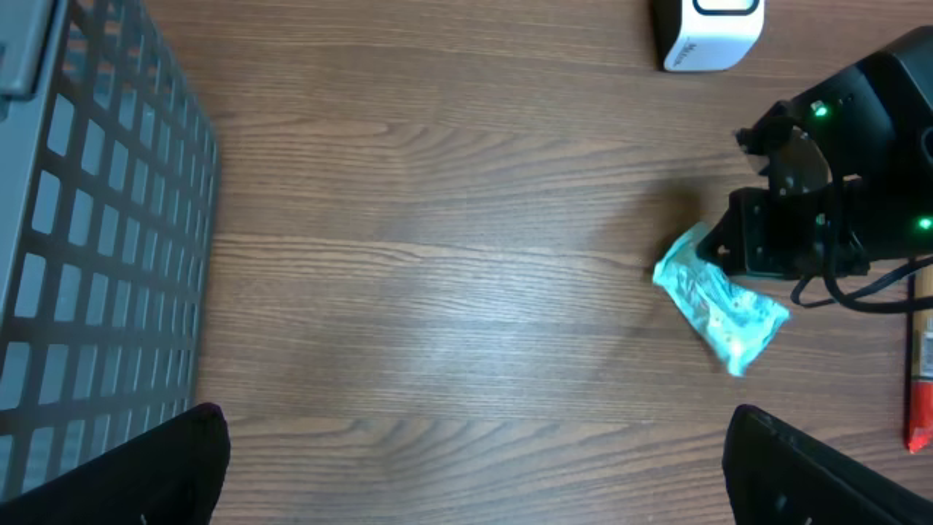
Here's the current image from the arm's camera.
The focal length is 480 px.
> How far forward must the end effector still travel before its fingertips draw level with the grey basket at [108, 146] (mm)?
176
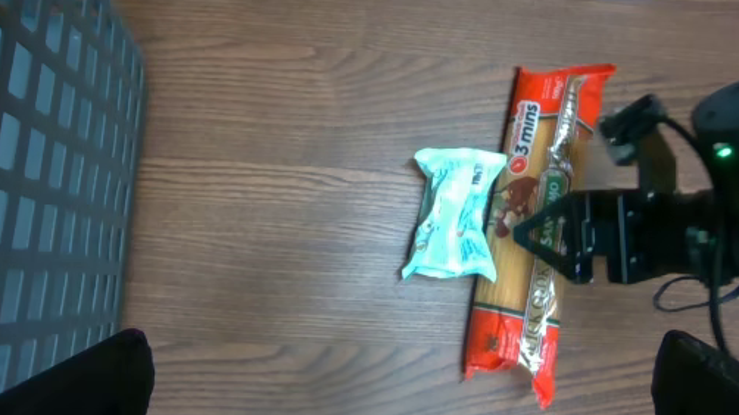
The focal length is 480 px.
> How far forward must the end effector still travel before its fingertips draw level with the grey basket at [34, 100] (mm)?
180
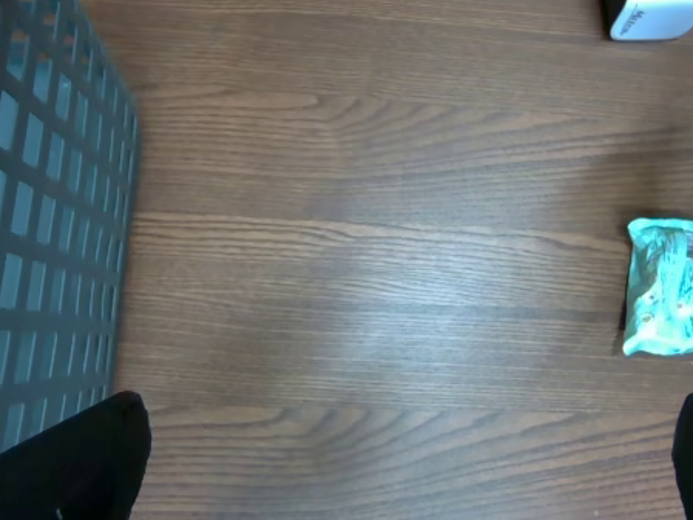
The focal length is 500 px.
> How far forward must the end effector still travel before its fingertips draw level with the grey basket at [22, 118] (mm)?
176
